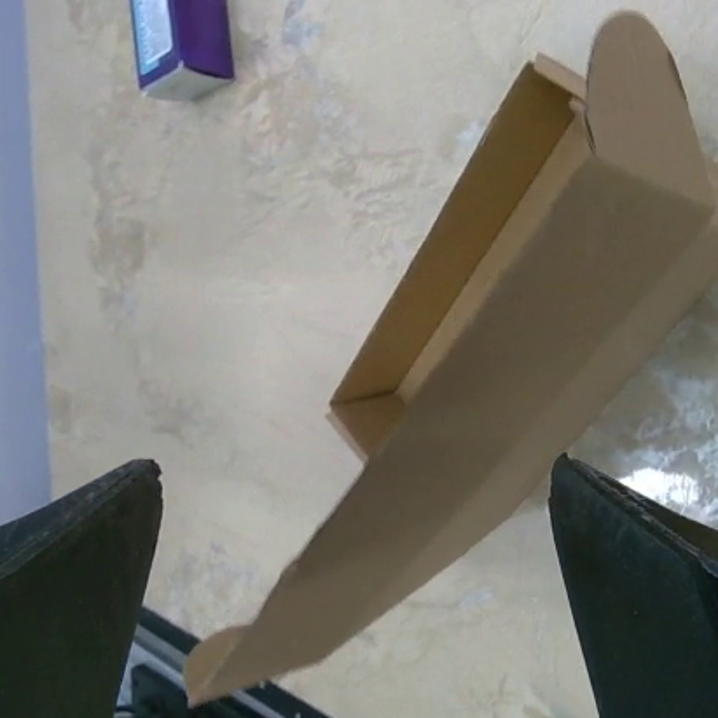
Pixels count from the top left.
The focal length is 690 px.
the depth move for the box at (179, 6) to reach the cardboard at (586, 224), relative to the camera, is closer
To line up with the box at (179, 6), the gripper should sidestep left.
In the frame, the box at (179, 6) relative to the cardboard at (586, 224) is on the left.
